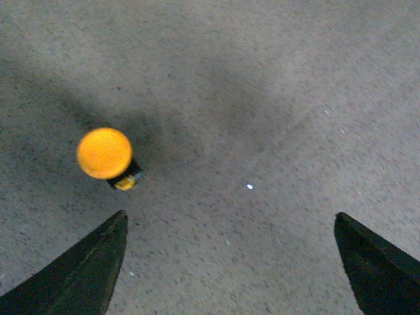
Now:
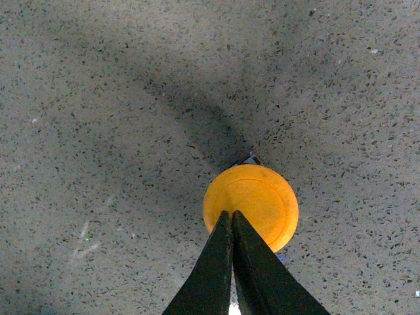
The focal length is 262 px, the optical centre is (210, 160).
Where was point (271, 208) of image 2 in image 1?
[109, 150]
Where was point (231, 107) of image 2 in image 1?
[115, 123]
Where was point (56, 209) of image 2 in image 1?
out of view
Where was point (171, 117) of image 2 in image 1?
[74, 126]
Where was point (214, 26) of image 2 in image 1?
[110, 78]
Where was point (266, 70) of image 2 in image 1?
[138, 104]
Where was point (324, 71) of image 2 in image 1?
[171, 107]
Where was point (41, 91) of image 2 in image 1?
out of view
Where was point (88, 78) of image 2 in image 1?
[19, 98]
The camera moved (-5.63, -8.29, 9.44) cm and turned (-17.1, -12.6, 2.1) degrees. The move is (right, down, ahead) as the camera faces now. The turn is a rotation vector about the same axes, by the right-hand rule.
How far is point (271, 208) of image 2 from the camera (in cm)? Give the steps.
Match in image 1: (109, 150)
Lens distortion: small
Corrected for the turn = (109, 150) rotated by (17.1, 12.6, -2.1) degrees = (166, 74)
Shift in y = 74 - 208 = -134 px
Pixels from centre = 74 - 160 = -86 px
Depth = (focal length * move down - pixels from centre * move ahead) / shift = (262 * (-8.29) - (-86) * 9.44) / (-134) = (-2171.98 - (-811.84)) / (-134) = -1360.14 / (-134) = 10.2 cm
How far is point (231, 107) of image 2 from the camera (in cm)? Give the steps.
Match in image 1: (115, 123)
Lens distortion: small
Corrected for the turn = (115, 123) rotated by (17.1, 12.6, -2.1) degrees = (168, 44)
Shift in x = 168 - 231 = -63 px
Pixels from centre = 168 - 210 = -42 px
Depth = (focal length * move right - pixels from centre * move ahead) / shift = (262 * (-5.63) - (-42) * 9.44) / (-63) = (-1475.06 - (-396.48)) / (-63) = -1078.58 / (-63) = 17.1 cm
